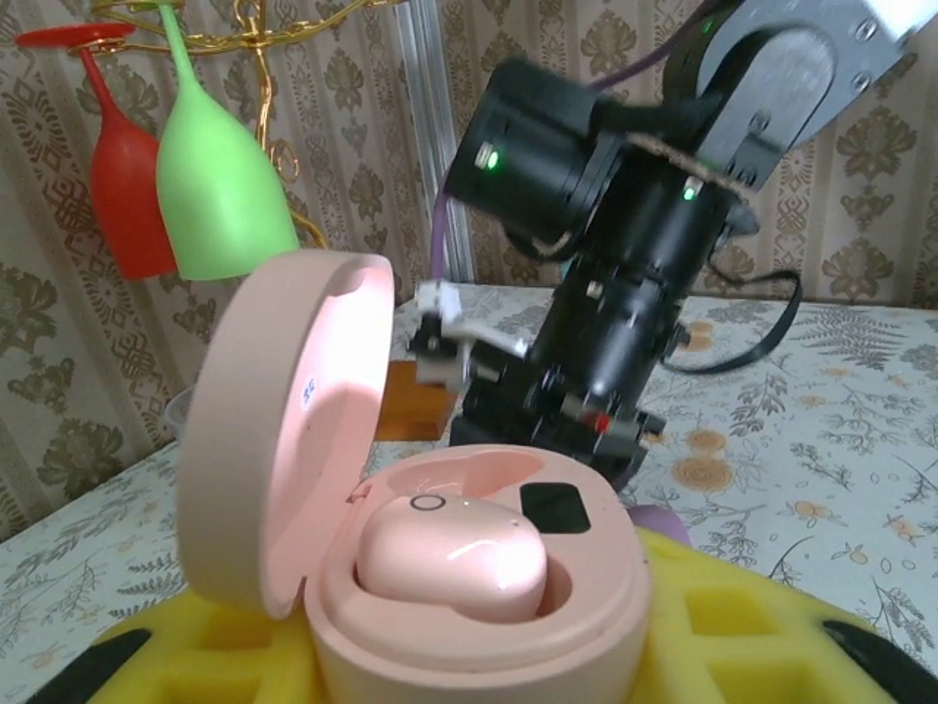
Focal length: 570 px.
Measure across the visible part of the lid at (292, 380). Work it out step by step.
Actual span ≈ 3.6 cm
Endpoints: (236, 606), (324, 252)
Span in pixels = √((324 - 236)² + (606 - 252)²) = 365 px
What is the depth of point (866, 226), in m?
0.621
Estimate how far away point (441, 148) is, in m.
0.834
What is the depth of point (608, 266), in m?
0.252
